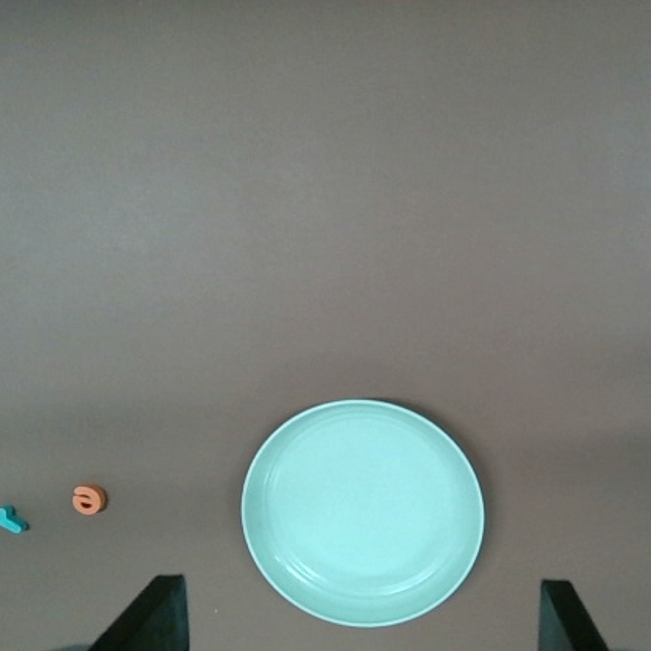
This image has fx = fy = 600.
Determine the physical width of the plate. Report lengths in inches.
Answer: 7.8 inches
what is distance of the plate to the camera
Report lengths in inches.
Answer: 19.9 inches
